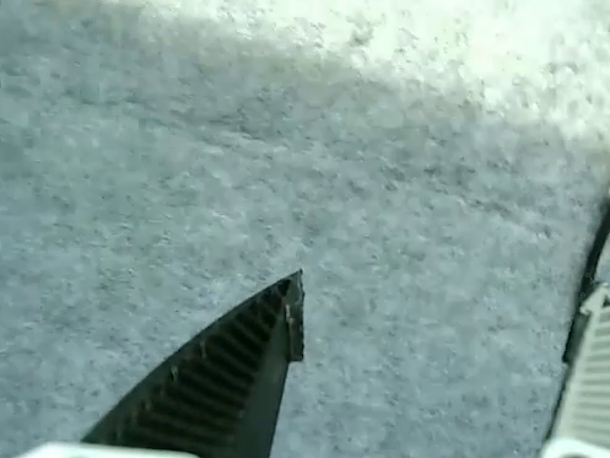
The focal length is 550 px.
(1) If you stretched a string from the surface at (354, 289) straight to the surface at (492, 95), how long would it be? (in cm) Number only.
Solution: 7.6
(2) In this picture, how far from the camera is the surface at (187, 30)? (in cm) Number only.
Solution: 17.8
(3) In this image, is the surface at (6, 307) over 40 cm away from the camera? Write 1 for yes and 0 for no.
Solution: 0
(4) Guess how far the surface at (270, 274) is from the lens. (in cm) Number only.
Solution: 18.4
